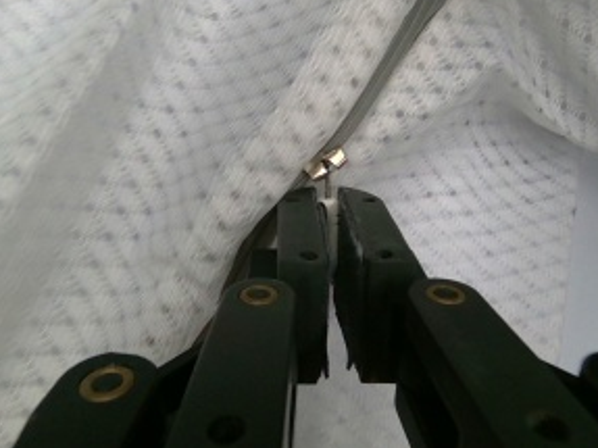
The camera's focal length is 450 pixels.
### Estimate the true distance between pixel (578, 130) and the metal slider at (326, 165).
8.1 cm

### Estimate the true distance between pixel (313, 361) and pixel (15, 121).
9.3 cm

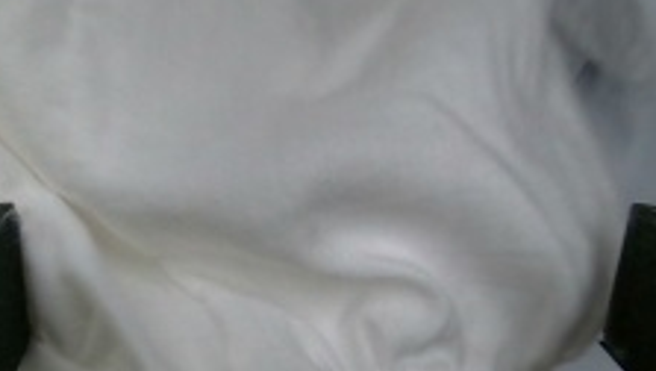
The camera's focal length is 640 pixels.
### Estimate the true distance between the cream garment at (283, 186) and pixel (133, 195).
2.6 cm

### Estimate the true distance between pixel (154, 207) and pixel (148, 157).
0.9 cm

